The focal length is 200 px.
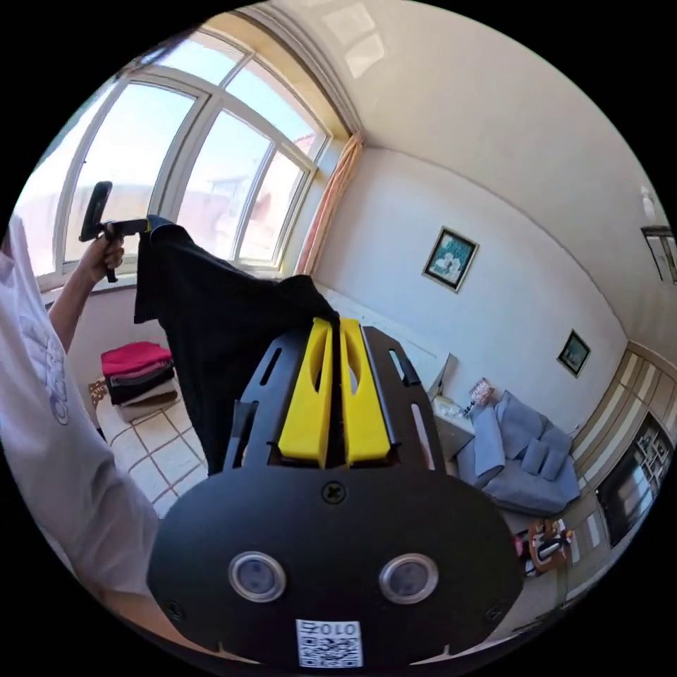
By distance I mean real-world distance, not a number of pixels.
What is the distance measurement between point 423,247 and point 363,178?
1.269 metres

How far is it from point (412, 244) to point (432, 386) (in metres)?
1.876

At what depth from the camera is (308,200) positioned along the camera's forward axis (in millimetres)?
2179

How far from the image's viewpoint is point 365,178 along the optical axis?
2099 millimetres

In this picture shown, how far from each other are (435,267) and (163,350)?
293.2 cm

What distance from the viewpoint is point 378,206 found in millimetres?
2189

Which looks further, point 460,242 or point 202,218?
point 460,242

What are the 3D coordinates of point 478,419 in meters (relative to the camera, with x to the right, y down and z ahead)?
(1.918, 1.036, 2.226)

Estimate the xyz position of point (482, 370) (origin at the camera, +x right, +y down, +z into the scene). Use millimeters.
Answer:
(1978, 363, 2306)

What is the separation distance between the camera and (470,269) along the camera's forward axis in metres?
2.054

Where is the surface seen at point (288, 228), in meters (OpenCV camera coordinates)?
(-0.686, -1.518, 2.286)

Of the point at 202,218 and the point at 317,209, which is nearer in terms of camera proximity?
the point at 202,218

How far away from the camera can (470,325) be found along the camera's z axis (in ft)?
7.333

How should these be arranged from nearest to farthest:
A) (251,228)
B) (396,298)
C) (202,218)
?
(202,218) < (251,228) < (396,298)

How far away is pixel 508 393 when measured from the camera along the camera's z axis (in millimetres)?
2161

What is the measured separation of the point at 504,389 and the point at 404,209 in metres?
2.863

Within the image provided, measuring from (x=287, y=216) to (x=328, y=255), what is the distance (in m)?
0.786

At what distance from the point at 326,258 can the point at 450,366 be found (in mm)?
2283

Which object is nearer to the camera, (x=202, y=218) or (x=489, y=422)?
(x=202, y=218)

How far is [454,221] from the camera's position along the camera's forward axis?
194.4 centimetres

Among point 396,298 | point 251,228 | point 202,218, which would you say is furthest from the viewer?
point 396,298

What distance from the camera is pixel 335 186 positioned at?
199.2cm

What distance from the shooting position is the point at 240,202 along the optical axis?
1458mm
